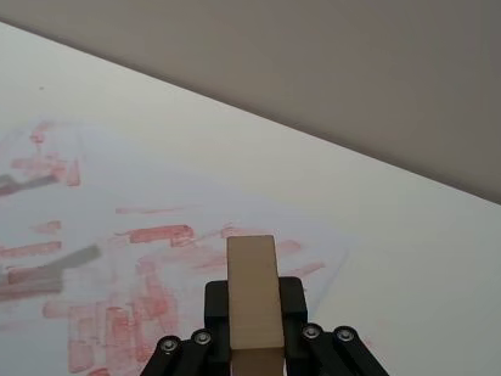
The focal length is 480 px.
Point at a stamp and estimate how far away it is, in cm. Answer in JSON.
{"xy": [253, 281], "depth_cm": 15.8}
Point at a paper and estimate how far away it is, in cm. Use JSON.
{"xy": [85, 245], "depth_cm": 30.6}
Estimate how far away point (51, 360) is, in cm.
24.2
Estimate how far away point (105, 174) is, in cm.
36.4
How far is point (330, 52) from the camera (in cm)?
41.7
